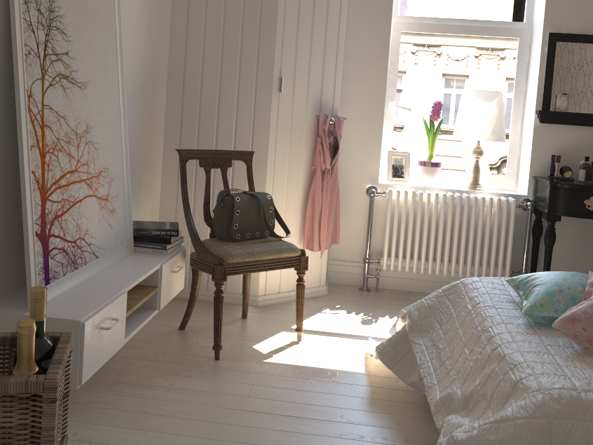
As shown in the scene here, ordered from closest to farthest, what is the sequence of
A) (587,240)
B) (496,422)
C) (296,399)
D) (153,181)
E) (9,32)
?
(496,422), (9,32), (296,399), (153,181), (587,240)

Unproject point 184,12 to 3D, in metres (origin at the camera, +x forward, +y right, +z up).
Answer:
(3.38, -0.63, 1.18)

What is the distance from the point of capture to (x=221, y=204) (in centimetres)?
288

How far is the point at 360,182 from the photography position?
4.09 metres

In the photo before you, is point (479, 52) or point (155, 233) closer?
point (155, 233)

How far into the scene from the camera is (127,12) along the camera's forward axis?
9.05 feet

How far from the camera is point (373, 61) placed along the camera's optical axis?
155 inches

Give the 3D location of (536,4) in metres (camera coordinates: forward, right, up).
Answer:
(3.98, 1.59, 1.44)

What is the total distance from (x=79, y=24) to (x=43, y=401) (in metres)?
1.46

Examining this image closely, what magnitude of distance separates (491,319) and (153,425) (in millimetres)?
1194

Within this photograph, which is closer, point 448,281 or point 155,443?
point 155,443

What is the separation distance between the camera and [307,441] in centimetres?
218

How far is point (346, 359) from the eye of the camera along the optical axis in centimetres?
292

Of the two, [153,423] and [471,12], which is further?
[471,12]

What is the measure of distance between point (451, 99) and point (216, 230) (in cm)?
210

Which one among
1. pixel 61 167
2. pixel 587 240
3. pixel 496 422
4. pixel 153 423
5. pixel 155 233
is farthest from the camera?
pixel 587 240

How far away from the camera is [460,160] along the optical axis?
4.25 metres

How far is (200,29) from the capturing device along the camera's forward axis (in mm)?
3386

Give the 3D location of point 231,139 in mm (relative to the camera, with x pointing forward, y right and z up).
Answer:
(3469, -367, 472)

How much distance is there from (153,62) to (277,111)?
0.73m

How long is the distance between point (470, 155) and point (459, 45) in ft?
2.48

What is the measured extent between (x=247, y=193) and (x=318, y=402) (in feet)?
3.35

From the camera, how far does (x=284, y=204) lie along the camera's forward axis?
11.9 ft
